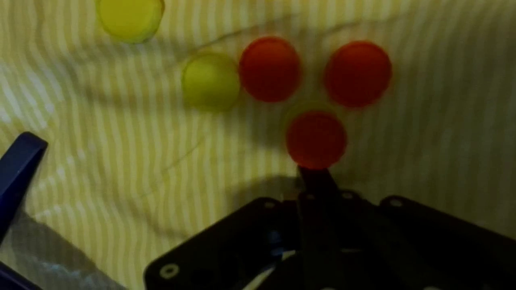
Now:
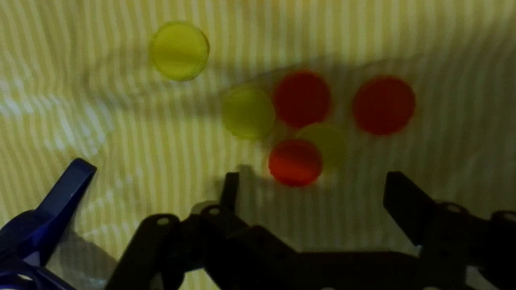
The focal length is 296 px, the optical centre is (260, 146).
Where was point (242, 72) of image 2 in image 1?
[200, 34]
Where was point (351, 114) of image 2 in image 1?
[322, 84]
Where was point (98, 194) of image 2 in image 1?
[49, 172]
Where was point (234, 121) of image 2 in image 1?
[193, 90]
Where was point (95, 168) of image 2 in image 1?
[46, 143]
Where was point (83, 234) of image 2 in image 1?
[34, 215]
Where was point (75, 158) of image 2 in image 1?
[22, 132]
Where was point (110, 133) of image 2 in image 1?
[59, 103]
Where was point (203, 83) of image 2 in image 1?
[159, 47]
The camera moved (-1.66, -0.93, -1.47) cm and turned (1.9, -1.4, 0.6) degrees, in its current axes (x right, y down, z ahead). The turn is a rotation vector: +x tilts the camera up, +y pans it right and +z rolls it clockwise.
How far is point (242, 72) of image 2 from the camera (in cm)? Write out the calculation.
Match in image 1: (200, 34)
Lens distortion: small
Without the rotation = (200, 34) rotated by (-1.9, 1.4, -0.6) degrees = (207, 46)
Parallax in x = 207 − 242 = -35 px
Pixels from centre = 207 − 260 = -53 px
Depth = (focal length × move right − pixels from centre × move ahead) / parallax = (296 × (-1.66) − (-53) × (-1.47)) / (-35) = (-491.36 − 77.91) / (-35) = -569.27 / (-35) = 16.3 cm
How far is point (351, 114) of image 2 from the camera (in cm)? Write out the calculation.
Match in image 1: (322, 84)
Lens distortion: small
Without the rotation = (322, 84) rotated by (-1.9, 1.4, -0.6) degrees = (329, 93)
Parallax in x = 329 − 351 = -22 px
Pixels from centre = 329 − 260 = 69 px
Depth = (focal length × move right − pixels from centre × move ahead) / parallax = (296 × (-1.66) − 69 × (-1.47)) / (-22) = (-491.36 − (-101.43)) / (-22) = -389.93 / (-22) = 17.7 cm
